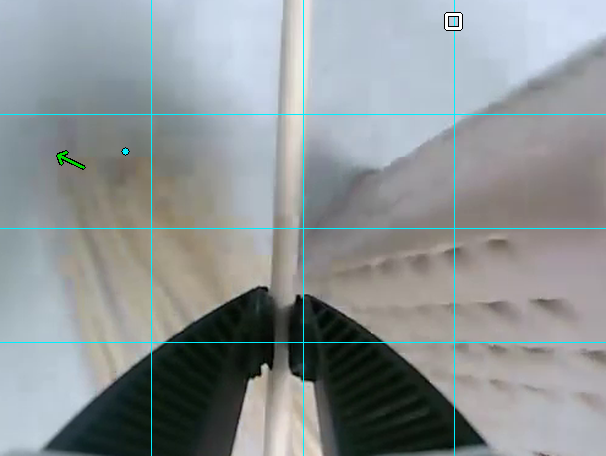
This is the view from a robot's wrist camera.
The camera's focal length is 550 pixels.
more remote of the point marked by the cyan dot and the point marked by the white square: point marked by the white square
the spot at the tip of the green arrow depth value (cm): 22.0
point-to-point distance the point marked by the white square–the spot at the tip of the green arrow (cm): 20.8
